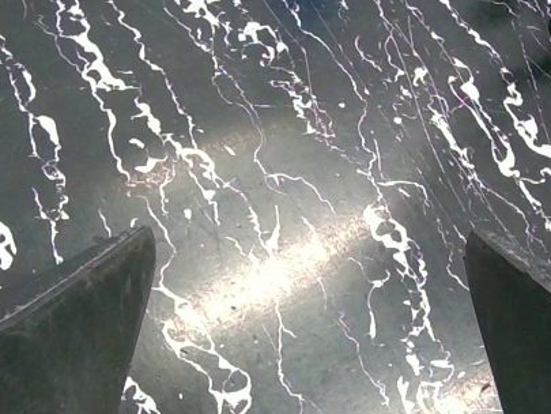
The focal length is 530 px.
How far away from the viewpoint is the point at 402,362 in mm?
374

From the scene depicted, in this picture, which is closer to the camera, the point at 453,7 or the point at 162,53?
the point at 162,53

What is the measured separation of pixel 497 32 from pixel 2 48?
1.418 ft

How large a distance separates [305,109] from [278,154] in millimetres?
47

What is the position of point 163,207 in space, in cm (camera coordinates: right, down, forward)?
(-8.0, 0.0, 39.3)

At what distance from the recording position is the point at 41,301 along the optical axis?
0.310 ft

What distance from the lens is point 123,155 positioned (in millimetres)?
403

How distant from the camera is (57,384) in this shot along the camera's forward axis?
0.326 feet

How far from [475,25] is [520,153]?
136 mm

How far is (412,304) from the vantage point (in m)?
0.389

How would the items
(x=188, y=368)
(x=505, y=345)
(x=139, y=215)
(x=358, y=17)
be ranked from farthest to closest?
(x=358, y=17) > (x=139, y=215) > (x=188, y=368) > (x=505, y=345)

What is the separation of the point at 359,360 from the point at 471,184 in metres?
0.171

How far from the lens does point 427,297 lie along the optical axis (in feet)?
1.286

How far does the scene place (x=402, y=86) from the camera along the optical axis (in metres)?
0.453

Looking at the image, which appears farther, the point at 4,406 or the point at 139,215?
the point at 139,215

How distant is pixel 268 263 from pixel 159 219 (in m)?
0.084

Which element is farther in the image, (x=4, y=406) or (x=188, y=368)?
(x=188, y=368)

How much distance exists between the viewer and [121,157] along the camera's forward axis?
402 mm

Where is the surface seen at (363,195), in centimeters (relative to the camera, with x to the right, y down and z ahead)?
(7.0, -0.9, 41.4)

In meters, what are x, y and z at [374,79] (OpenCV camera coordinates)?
(0.086, -0.110, 0.452)

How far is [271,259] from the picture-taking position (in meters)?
0.389

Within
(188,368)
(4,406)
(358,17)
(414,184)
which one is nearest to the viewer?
(4,406)

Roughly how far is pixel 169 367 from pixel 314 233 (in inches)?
5.34
